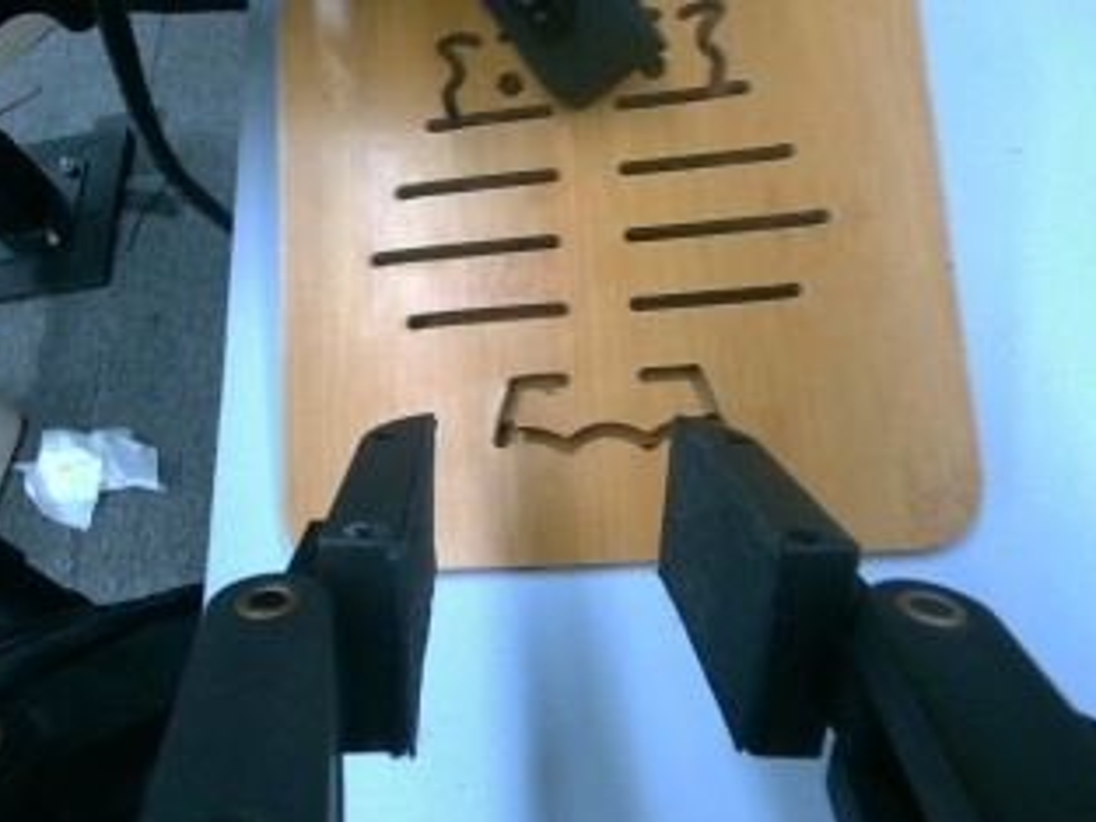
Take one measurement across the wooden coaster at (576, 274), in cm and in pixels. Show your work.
True span ~ 14.0 cm
Edges: (285, 283), (950, 283)
Apparent span = 950 - 285 = 665 px
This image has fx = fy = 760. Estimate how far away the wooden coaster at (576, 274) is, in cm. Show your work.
Distance from the camera = focal length * true span / apparent span = 760 * 14.0 / 665 = 16.0 cm
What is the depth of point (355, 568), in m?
0.07
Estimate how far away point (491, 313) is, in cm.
16.4
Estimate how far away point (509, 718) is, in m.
0.15
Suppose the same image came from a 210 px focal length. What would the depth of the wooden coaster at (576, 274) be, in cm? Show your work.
Distance from the camera = focal length * true span / apparent span = 210 * 14.0 / 665 = 4.4 cm
